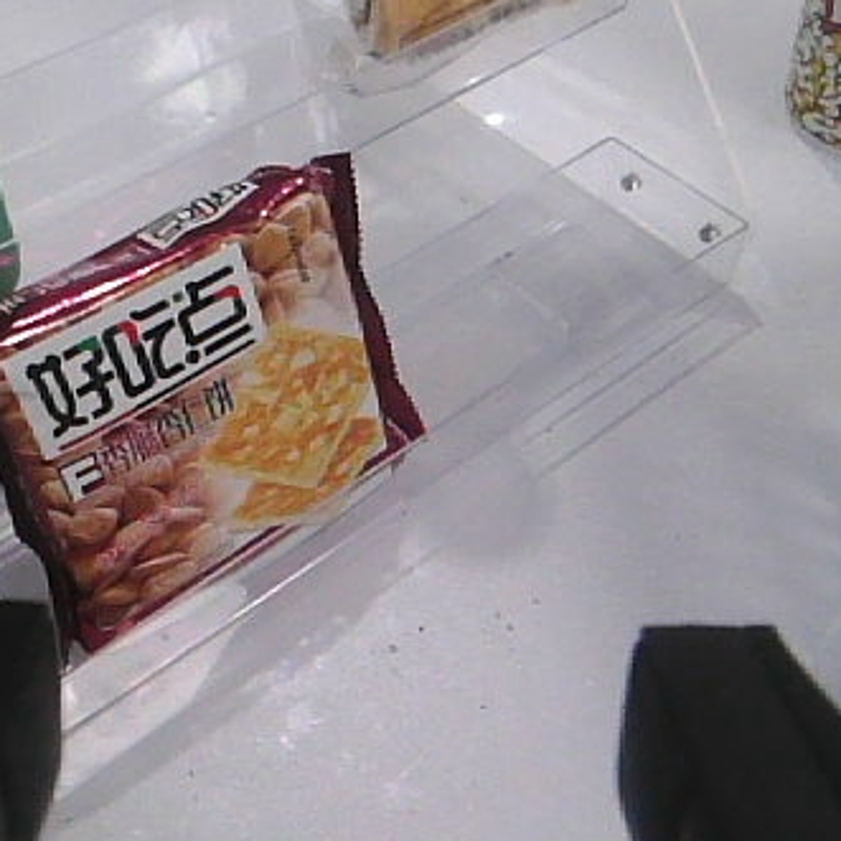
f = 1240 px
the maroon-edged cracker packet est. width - 136 mm
